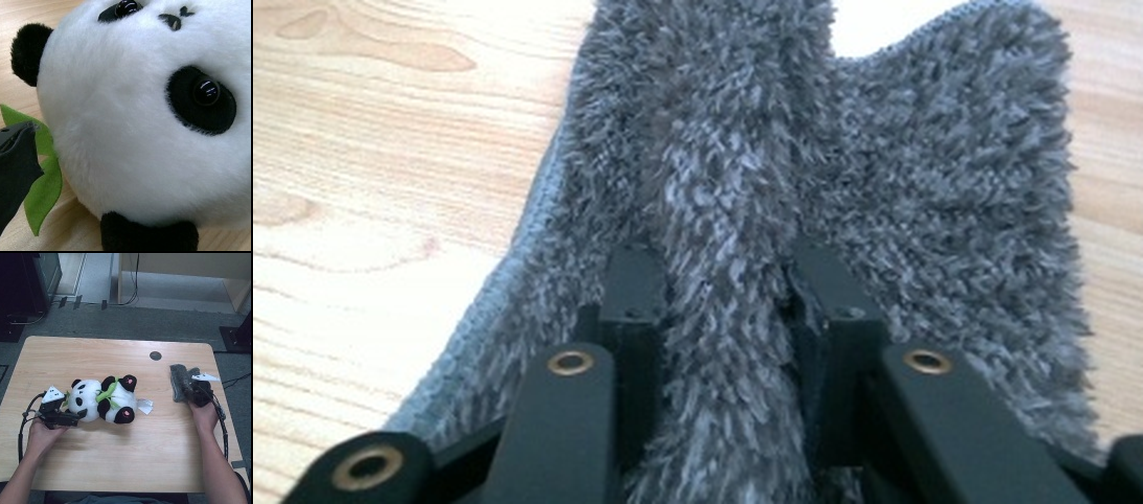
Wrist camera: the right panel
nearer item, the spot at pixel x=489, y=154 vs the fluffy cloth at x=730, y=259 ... fluffy cloth at x=730, y=259
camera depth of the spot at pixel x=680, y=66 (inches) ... 4.3
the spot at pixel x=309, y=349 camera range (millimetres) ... 107
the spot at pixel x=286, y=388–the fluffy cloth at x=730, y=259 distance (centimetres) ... 9.2
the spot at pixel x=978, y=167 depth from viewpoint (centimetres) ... 11.1
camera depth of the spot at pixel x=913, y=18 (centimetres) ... 17.2
